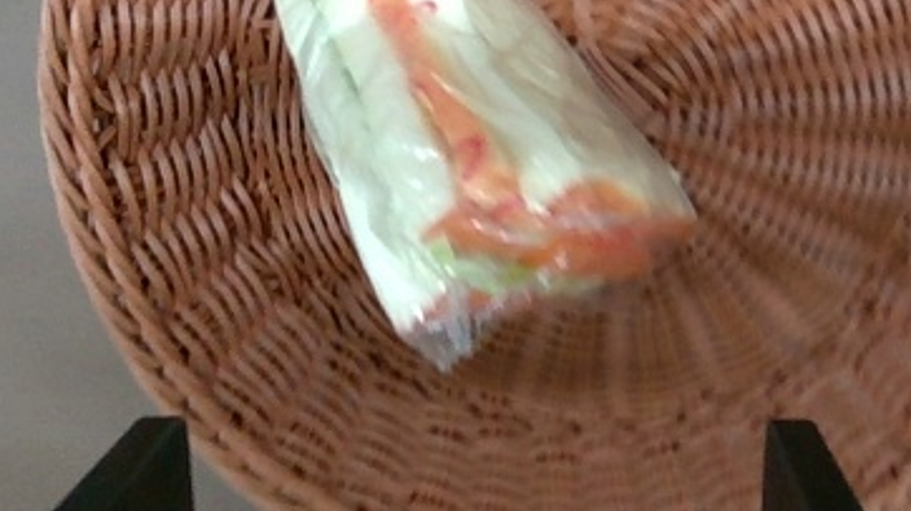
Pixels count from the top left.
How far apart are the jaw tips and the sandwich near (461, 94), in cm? 7.0cm
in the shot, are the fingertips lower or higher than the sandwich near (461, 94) lower
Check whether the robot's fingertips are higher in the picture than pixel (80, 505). yes
